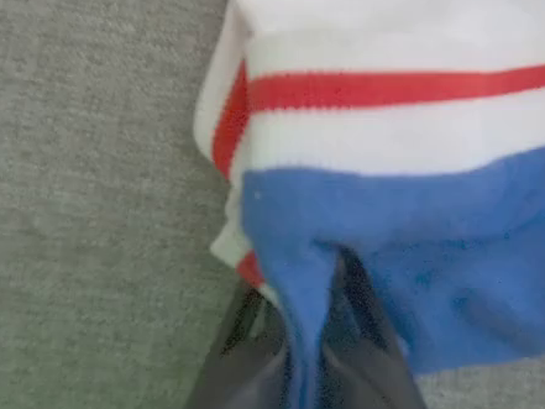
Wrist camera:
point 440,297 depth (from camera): 10.5 centimetres
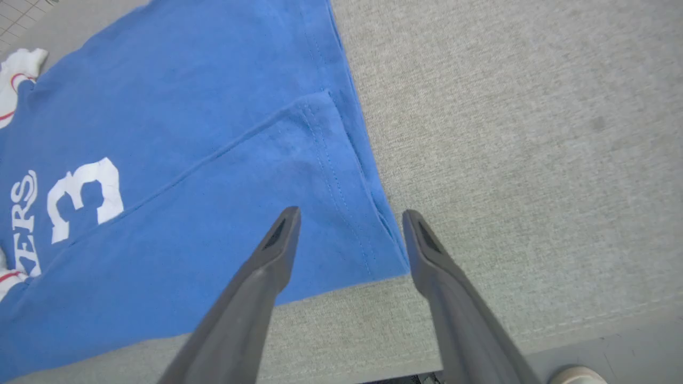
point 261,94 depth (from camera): 15.4 centimetres
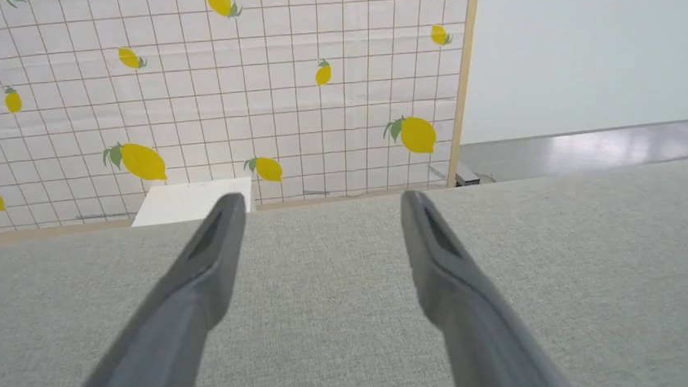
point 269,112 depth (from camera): 78.9 centimetres
